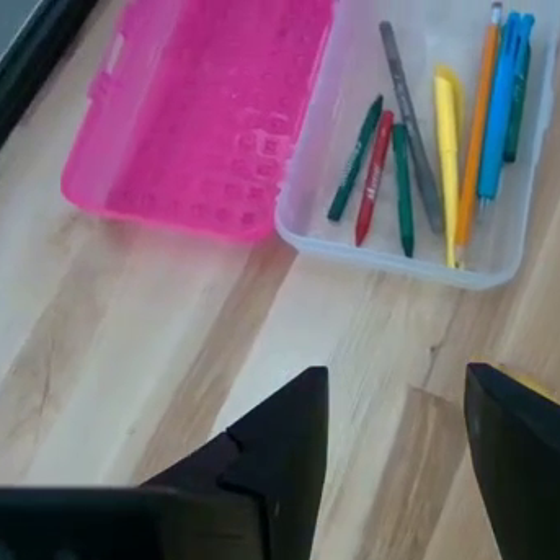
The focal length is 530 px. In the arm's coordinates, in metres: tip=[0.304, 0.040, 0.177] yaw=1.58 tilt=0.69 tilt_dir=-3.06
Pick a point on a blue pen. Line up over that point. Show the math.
Blue pen: at (498, 123)
Where the gripper would land: (392, 449)
Offset right in the picture ≈ 0.068 m
Offset up in the picture ≈ 0.186 m
Picture right, in the arm's axes = (cos(yaw), sin(yaw)) = (cos(1.58), sin(1.58)) = (-0.009, 1.000)
Picture up, in the arm's axes = (-sin(yaw), cos(yaw)) = (-1.000, -0.009)
Move = offset right · picture right + offset up · picture up = 0.068 · (-0.009, 1.000) + 0.186 · (-1.000, -0.009) = (-0.187, 0.066) m
New position = tip + move = (0.304, 0.040) + (-0.187, 0.066) = (0.117, 0.106) m
Length of the move = √((-0.187)² + 0.066²) = 0.198 m
Lined up before the move (within 0.02 m)? 0.198 ≥ 0.02, so no
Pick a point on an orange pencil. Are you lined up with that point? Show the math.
Orange pencil: at (469, 195)
Where the gripper would land: (392, 449)
Offset right in the picture ≈ 0.047 m
Offset up in the picture ≈ 0.140 m
Picture right, in the arm's axes = (cos(yaw), sin(yaw)) = (cos(1.58), sin(1.58)) = (-0.009, 1.000)
Picture up, in the arm's axes = (-sin(yaw), cos(yaw)) = (-1.000, -0.009)
Move = offset right · picture right + offset up · picture up = 0.047 · (-0.009, 1.000) + 0.140 · (-1.000, -0.009) = (-0.140, 0.046) m
New position = tip + move = (0.304, 0.040) + (-0.140, 0.046) = (0.164, 0.086) m
Length of the move = √((-0.140)² + 0.046²) = 0.147 m
Lined up (within 0.02 m)? 0.147 ≥ 0.02, so no
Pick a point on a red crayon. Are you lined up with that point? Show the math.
Red crayon: at (377, 157)
Where the gripper would land: (392, 449)
Offset right in the picture ≈ -0.004 m
Offset up in the picture ≈ 0.169 m
Picture right, in the arm's axes = (cos(yaw), sin(yaw)) = (cos(1.58), sin(1.58)) = (-0.009, 1.000)
Picture up, in the arm's axes = (-sin(yaw), cos(yaw)) = (-1.000, -0.009)
Move = offset right · picture right + offset up · picture up = -0.004 · (-0.009, 1.000) + 0.169 · (-1.000, -0.009) = (-0.169, -0.006) m
New position = tip + move = (0.304, 0.040) + (-0.169, -0.006) = (0.135, 0.034) m
Length of the move = √((-0.169)² + (-0.006)²) = 0.169 m
Lined up (within 0.02 m)? 0.169 ≥ 0.02, so no
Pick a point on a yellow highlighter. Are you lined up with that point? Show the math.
Yellow highlighter: at (448, 82)
Where the gripper would land: (392, 449)
Offset right in the picture ≈ 0.039 m
Offset up in the picture ≈ 0.217 m
Picture right, in the arm's axes = (cos(yaw), sin(yaw)) = (cos(1.58), sin(1.58)) = (-0.009, 1.000)
Picture up, in the arm's axes = (-sin(yaw), cos(yaw)) = (-1.000, -0.009)
Move = offset right · picture right + offset up · picture up = 0.039 · (-0.009, 1.000) + 0.217 · (-1.000, -0.009) = (-0.217, 0.037) m
New position = tip + move = (0.304, 0.040) + (-0.217, 0.037) = (0.087, 0.077) m
Length of the move = √((-0.217)² + 0.037²) = 0.220 m
Lined up (within 0.02 m)? 0.220 ≥ 0.02, so no
